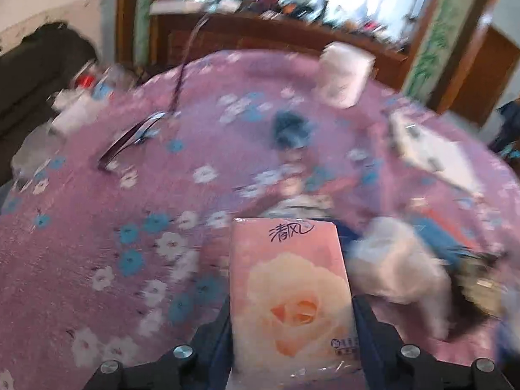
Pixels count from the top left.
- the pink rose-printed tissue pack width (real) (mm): 51
